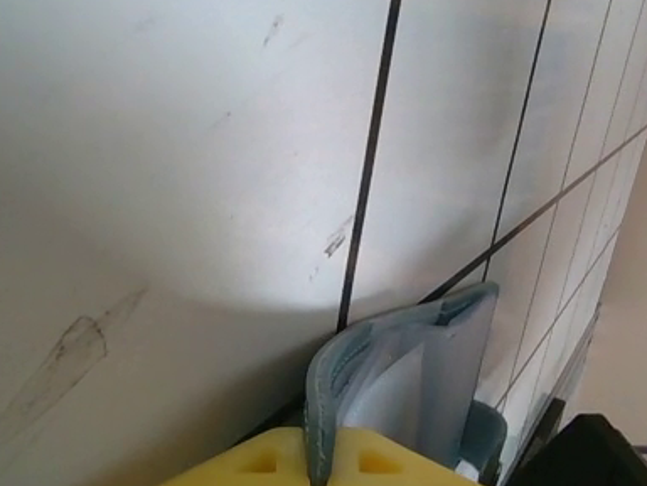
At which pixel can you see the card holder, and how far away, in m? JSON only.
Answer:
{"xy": [405, 360], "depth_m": 0.140}

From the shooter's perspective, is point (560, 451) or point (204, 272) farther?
point (560, 451)

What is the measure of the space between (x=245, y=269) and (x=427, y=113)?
0.06m

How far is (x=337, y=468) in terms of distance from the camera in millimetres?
79

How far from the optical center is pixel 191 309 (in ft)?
0.28

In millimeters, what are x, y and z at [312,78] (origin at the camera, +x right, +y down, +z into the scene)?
(-2, -23, 92)

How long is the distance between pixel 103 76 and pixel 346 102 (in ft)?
0.16

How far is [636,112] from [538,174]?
0.28 m

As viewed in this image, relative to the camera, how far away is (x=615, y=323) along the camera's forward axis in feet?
2.41

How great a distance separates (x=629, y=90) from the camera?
1.338 ft

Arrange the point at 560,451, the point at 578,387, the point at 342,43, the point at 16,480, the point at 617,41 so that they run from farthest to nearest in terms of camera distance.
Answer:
1. the point at 578,387
2. the point at 617,41
3. the point at 560,451
4. the point at 342,43
5. the point at 16,480

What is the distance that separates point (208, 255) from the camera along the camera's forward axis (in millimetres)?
84

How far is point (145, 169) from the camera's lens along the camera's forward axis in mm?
69

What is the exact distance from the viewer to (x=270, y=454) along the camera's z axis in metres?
0.08

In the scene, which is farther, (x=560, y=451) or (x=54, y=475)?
(x=560, y=451)

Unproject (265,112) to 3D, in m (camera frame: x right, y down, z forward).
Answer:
(-0.007, -0.017, 0.085)

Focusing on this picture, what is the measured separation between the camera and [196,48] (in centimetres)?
7.0

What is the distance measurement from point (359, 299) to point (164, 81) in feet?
0.24
